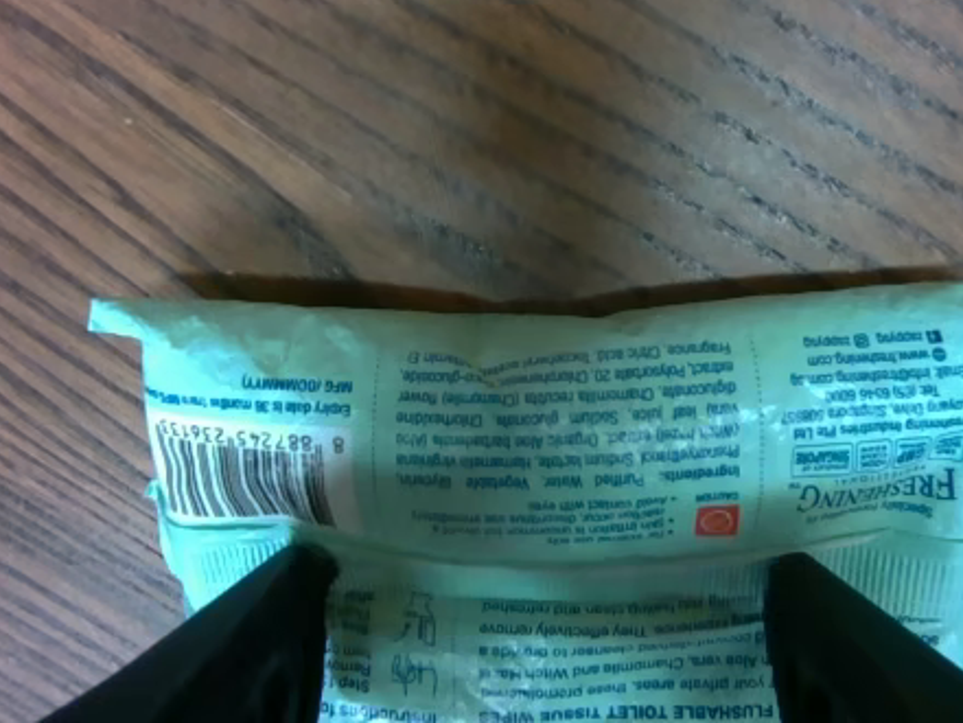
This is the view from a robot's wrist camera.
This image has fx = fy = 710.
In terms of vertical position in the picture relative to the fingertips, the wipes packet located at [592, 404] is further up.
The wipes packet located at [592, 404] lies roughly 3 cm from the fingertips.
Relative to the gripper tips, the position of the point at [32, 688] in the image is lower.
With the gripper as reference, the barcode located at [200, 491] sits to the left.
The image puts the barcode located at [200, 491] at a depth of 9 cm.
